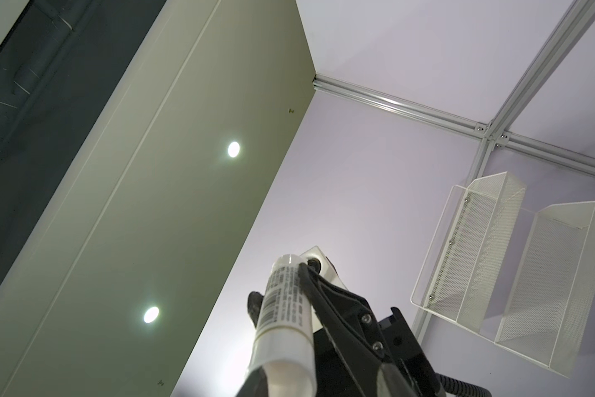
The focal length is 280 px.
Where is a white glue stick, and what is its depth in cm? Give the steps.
Pixel: (284, 339)
Edge pixels: (254, 339), (312, 335)
Size in the image = √((312 − 254)² + (339 − 335)²) = 58 px
True size ≈ 2.2 cm
Depth = focal length × true size ÷ size in the image = 280 × 2.2 ÷ 58 = 10.6 cm
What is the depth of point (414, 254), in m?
0.764
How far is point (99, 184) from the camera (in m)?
1.594
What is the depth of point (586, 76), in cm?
53.9
